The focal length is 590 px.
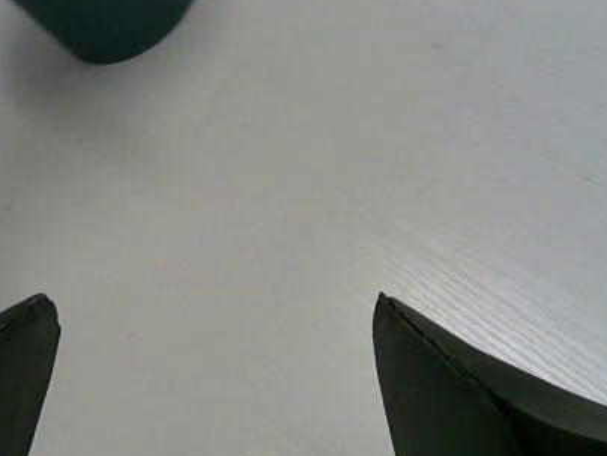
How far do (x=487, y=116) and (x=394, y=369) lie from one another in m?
0.345

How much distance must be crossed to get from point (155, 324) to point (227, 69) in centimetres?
23.3

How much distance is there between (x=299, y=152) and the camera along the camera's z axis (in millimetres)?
470

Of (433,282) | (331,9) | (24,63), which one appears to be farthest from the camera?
(24,63)

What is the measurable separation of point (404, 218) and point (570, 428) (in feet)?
1.171

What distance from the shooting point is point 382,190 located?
43.9cm

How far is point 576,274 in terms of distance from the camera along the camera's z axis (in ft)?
1.254

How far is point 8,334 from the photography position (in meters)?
0.112

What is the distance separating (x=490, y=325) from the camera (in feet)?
1.256

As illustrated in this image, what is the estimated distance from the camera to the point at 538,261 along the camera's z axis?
391 mm

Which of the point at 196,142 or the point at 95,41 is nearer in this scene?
the point at 196,142

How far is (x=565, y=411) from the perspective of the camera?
0.082 m

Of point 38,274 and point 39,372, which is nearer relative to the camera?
point 39,372

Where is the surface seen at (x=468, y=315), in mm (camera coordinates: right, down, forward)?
(104, 56, 389)

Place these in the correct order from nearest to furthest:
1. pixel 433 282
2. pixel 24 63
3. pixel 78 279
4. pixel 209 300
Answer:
pixel 433 282
pixel 209 300
pixel 78 279
pixel 24 63

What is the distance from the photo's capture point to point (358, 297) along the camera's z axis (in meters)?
0.412

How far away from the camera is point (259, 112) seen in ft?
1.628

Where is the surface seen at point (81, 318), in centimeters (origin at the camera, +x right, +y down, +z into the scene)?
(-18.2, 7.4, 46.5)

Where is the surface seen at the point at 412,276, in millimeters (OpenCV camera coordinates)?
(73, 33, 408)

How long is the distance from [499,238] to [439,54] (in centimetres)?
15.8

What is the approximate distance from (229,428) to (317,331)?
0.090 meters

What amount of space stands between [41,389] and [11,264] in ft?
1.397
